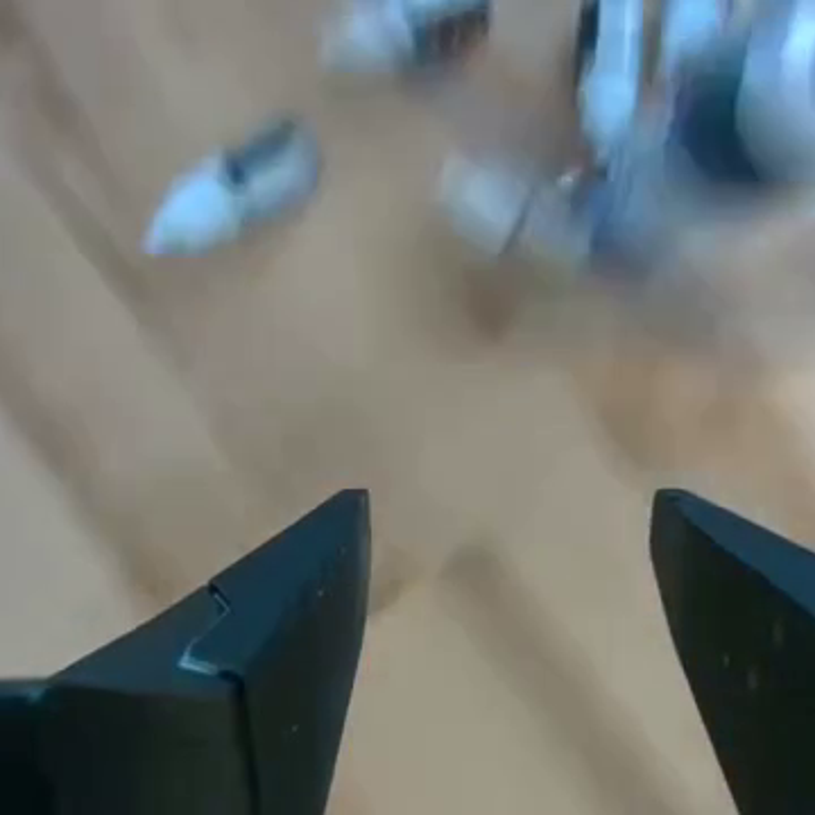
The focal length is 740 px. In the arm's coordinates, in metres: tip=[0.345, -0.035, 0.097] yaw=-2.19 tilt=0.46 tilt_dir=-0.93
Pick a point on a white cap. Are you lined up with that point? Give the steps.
White cap: pixel (485, 193)
Where the gripper would land: (439, 500)
Gap right in the image ≈ 0.011 m
Gap up in the image ≈ 0.088 m
Image right, in the arm's axes = (cos(yaw), sin(yaw)) = (cos(-2.19), sin(-2.19)) = (-0.580, -0.814)
Image up, in the arm's axes = (-sin(yaw), cos(yaw)) = (0.814, -0.580)
Move = gap right × image right + gap up × image up = 0.011 × (-0.580, -0.814) + 0.088 × (0.814, -0.580) = (0.065, -0.060) m
New position = tip + move = (0.345, -0.035) + (0.065, -0.060) = (0.410, -0.095) m
Length of the move = √(0.065² + (-0.060)²) = 0.088 m
Lined up (within 0.02 m)? 0.088 ≥ 0.02, so no
